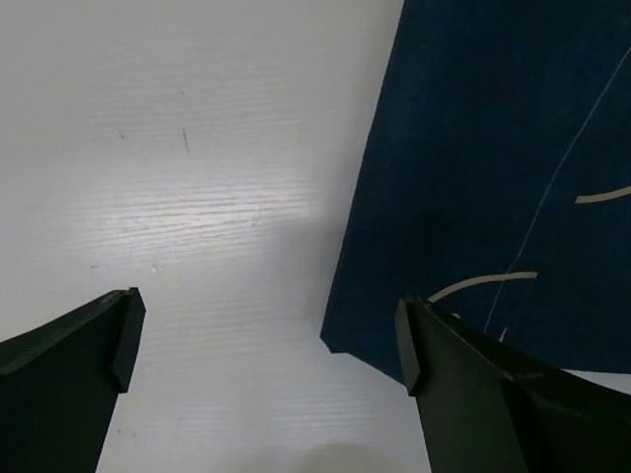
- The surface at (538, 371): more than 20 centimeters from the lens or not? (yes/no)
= No.
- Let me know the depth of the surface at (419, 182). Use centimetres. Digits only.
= 33.2
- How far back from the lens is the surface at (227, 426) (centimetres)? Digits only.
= 35.6
